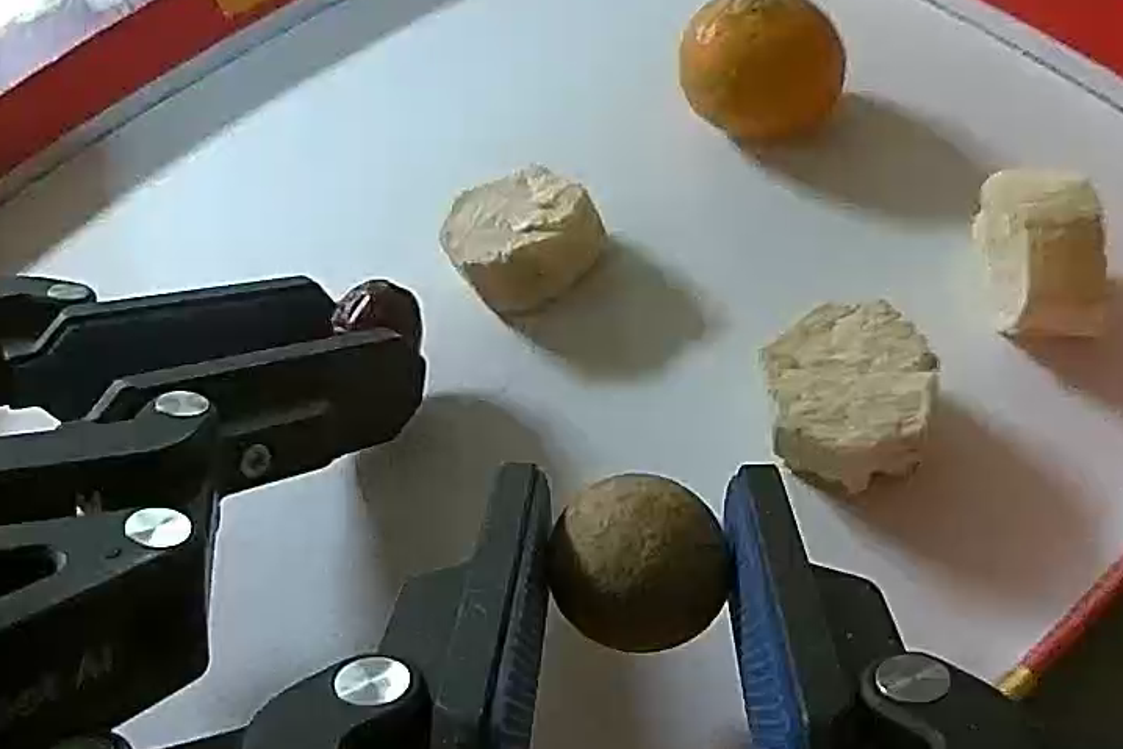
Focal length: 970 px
### Does the orange at [762, 55] fail to be farther from the lens than the brown round fruit at [640, 563]?
no

### If the camera image is displayed rotated a half-turn, which side, left or right, would the chunk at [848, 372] be on relative to the brown round fruit at [640, 563]?
left

### Suppose a coordinate system puts the chunk at a higher x than the brown round fruit at [640, 563]. Toward which image side, left or right, does x increase?
right

